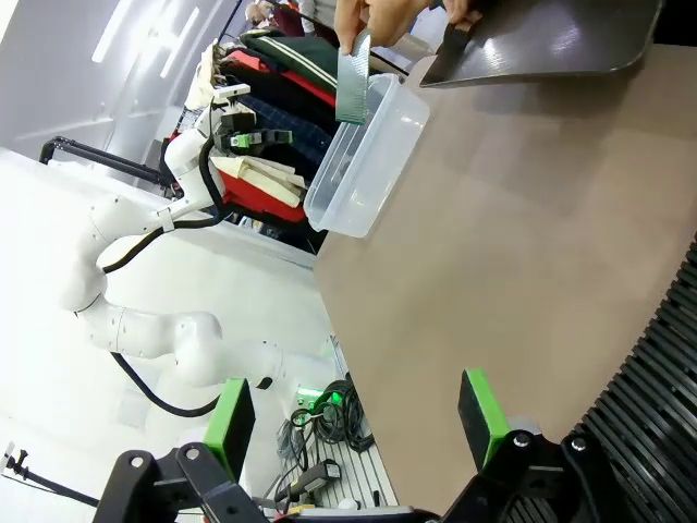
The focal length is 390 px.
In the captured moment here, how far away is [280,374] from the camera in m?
0.90

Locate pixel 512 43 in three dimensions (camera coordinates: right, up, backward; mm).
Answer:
(204, 284, -404)

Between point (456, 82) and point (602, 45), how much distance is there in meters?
0.22

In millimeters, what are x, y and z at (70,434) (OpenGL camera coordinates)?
(-1966, -1149, -2102)

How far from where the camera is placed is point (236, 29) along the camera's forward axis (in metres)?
4.46

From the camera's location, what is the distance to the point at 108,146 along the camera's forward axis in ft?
11.78

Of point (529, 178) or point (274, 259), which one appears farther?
point (274, 259)

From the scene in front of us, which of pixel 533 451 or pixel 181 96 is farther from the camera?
pixel 181 96

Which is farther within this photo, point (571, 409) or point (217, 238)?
point (217, 238)

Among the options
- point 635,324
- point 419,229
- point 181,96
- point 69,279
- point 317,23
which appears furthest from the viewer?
point 181,96

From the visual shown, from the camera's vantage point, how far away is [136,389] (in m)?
2.05

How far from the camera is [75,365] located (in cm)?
190.2

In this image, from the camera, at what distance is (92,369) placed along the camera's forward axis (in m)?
1.94

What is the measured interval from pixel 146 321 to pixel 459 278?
0.69m

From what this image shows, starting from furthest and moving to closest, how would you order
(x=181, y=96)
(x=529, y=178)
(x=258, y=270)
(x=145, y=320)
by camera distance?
(x=181, y=96), (x=258, y=270), (x=145, y=320), (x=529, y=178)

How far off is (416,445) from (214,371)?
54.3 centimetres

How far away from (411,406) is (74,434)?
277.1 centimetres

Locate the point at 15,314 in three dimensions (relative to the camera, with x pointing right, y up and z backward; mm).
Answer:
(-1948, -253, -1691)

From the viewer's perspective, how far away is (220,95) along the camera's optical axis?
701 mm

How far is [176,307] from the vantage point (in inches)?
73.81

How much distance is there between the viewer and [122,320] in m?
0.77

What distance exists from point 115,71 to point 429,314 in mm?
3816

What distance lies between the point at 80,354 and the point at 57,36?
1.98 metres
